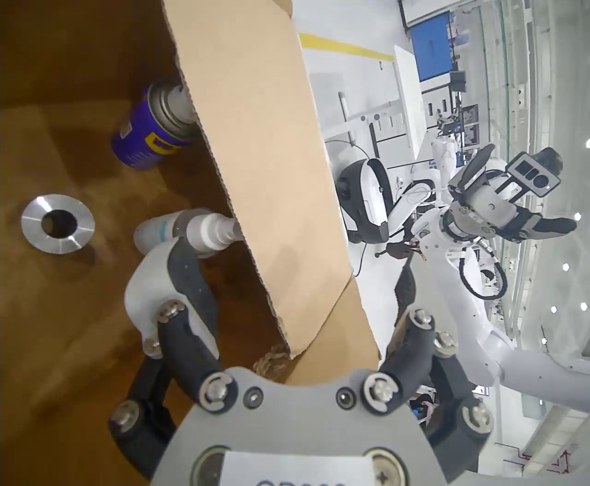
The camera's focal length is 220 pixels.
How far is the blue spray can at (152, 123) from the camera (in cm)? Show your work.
Physical size ≈ 4.2 cm
Opposite edges: (132, 109), (182, 146)
Size in the image = sqrt((182 - 132)^2 + (146 - 109)^2) = 62 px
Depth = focal length * physical size / size in the image = 220 * 4.2 / 62 = 14.9 cm
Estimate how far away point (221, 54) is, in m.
0.101
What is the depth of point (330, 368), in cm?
17.6
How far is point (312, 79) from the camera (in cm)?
165.2
